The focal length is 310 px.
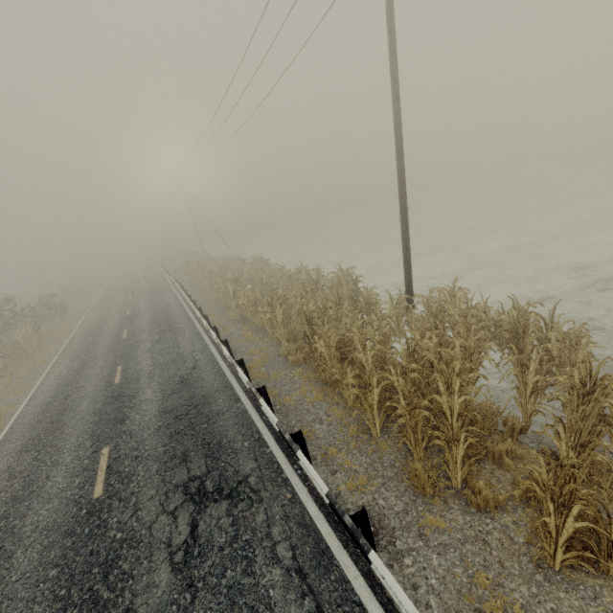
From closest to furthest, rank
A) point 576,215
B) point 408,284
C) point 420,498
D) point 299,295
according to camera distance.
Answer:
point 420,498 < point 408,284 < point 299,295 < point 576,215

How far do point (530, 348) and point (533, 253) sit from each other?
13.3 metres

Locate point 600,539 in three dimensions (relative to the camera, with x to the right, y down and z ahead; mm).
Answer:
(3480, 2764, 3633)

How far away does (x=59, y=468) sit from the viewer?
773 centimetres

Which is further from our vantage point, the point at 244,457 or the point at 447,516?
the point at 244,457

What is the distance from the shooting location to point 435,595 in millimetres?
3949

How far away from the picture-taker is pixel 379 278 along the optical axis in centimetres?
1800

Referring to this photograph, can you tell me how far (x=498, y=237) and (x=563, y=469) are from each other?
1980 centimetres

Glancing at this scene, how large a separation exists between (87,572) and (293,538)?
348 cm

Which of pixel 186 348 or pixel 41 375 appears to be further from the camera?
pixel 41 375

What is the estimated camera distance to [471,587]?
3936 millimetres

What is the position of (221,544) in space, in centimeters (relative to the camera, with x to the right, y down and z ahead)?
(-138, 387, 499)

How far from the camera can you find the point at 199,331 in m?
15.0

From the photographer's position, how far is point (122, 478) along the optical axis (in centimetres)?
687

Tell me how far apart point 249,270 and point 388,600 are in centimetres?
1882

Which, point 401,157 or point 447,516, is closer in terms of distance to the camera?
point 447,516

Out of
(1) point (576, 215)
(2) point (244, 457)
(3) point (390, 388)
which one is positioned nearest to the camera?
(2) point (244, 457)

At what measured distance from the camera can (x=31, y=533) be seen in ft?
19.9

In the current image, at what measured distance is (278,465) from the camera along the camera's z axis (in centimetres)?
628

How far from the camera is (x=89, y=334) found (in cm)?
1934

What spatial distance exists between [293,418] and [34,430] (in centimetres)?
885
